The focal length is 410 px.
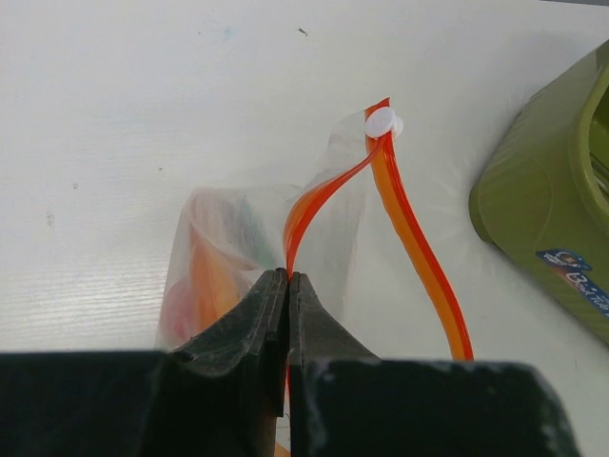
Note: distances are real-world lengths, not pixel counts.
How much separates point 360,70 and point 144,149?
0.25 metres

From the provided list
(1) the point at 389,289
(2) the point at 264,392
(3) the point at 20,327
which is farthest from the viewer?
(1) the point at 389,289

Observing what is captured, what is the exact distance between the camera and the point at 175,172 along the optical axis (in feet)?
1.29

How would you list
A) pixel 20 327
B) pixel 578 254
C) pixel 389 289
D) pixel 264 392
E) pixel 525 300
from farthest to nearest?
pixel 525 300 → pixel 389 289 → pixel 578 254 → pixel 20 327 → pixel 264 392

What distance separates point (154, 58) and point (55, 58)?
0.09m

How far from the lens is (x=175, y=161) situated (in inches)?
15.55

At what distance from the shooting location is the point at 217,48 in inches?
16.93

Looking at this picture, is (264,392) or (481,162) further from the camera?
(481,162)

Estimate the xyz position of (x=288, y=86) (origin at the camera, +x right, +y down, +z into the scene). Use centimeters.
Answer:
(-1.7, -15.3, 44.4)

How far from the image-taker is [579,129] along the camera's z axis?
31.8 centimetres

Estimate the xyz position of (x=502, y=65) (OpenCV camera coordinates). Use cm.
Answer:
(25.7, -21.1, 53.4)

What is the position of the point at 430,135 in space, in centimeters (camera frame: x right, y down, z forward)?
(14.7, -10.8, 48.2)

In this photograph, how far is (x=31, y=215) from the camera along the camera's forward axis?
13.86 inches

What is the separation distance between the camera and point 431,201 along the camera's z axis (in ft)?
1.52

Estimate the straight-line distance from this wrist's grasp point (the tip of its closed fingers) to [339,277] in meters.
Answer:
0.27

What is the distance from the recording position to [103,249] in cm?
36.2

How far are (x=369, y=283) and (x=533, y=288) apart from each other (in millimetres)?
206

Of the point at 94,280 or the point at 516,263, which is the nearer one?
the point at 94,280

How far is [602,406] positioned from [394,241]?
0.32m

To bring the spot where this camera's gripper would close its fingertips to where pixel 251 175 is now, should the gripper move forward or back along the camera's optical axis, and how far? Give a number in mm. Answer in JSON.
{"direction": "forward", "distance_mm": 264}

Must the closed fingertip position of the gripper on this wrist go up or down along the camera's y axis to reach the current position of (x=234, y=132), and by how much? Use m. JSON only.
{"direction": "up", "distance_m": 0.115}

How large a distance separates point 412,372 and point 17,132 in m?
0.43

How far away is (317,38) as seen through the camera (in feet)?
1.53

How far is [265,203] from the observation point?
40.5cm

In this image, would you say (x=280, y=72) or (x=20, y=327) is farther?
(x=280, y=72)

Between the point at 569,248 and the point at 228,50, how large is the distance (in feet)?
1.25

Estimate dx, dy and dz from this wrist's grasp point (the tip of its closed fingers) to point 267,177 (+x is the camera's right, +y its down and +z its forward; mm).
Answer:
(-32, -69, 268)
